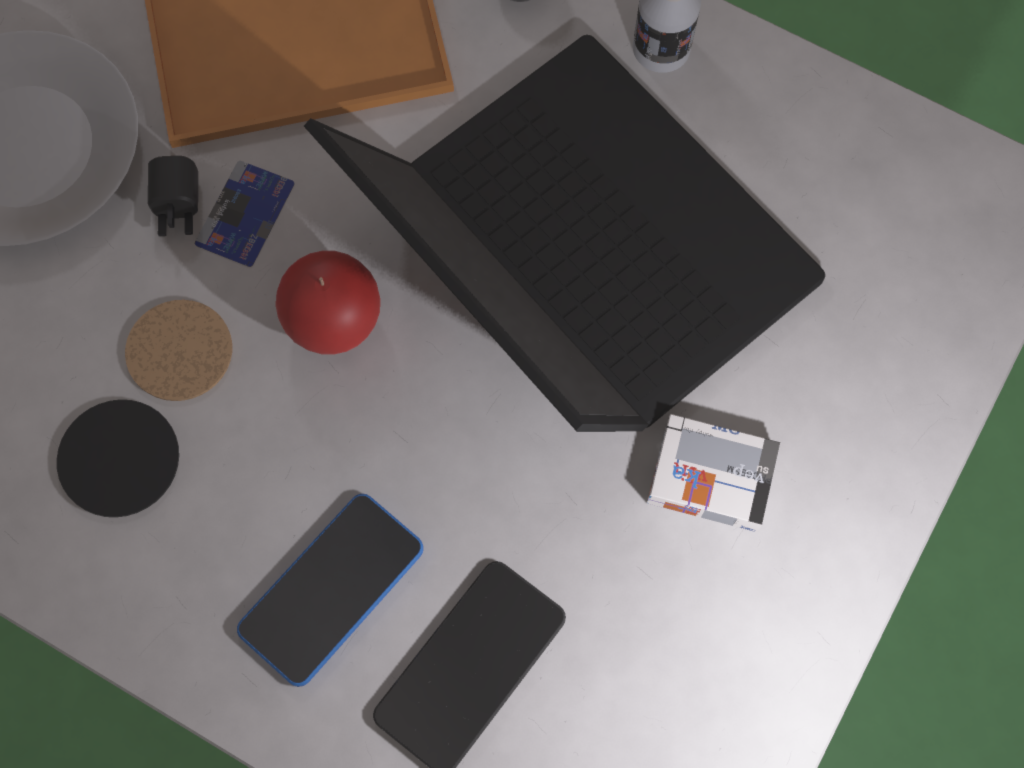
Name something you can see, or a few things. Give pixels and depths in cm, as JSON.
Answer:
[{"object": "phone", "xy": [469, 667], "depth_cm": 108.3}, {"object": "box", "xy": [714, 473], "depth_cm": 111.2}]

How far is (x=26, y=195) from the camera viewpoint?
47.70 inches

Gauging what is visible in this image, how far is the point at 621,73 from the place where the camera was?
1242 mm

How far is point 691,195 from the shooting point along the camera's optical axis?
47.45 inches

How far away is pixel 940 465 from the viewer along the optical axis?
1.14m

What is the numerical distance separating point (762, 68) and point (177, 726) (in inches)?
42.66

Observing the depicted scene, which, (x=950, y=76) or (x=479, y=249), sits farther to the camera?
(x=950, y=76)

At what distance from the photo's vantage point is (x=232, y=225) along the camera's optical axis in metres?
1.21

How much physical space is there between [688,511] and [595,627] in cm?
11.6

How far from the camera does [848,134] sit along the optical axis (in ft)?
4.06

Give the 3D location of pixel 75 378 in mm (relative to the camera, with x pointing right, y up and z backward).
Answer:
(-354, 4, -1164)

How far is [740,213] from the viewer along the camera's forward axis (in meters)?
1.20

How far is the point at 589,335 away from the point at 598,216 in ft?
0.35

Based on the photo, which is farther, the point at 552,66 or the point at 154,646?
the point at 552,66

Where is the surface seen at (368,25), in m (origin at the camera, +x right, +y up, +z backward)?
(-0.127, 0.316, -1.267)

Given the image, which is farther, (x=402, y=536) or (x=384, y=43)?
(x=384, y=43)

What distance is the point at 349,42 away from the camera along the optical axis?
1.26 meters

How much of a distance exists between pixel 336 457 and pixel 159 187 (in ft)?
0.88
